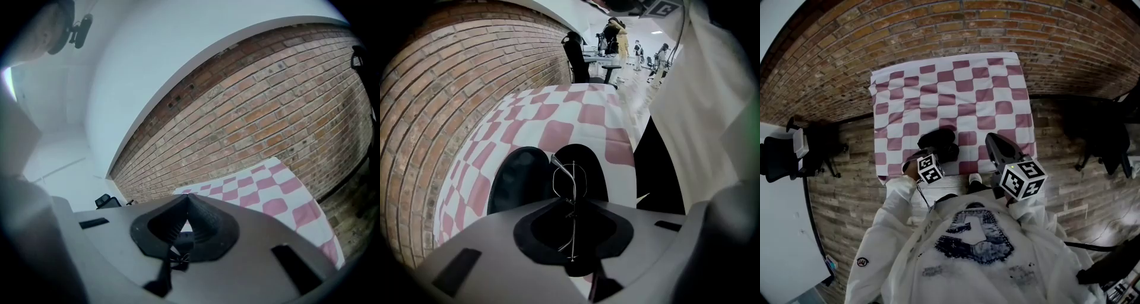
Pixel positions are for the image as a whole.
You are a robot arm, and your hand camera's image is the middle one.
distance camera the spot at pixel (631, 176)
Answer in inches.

around 4.9 in

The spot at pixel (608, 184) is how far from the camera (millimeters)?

around 126 mm

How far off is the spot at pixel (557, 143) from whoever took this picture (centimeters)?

around 17.6 cm

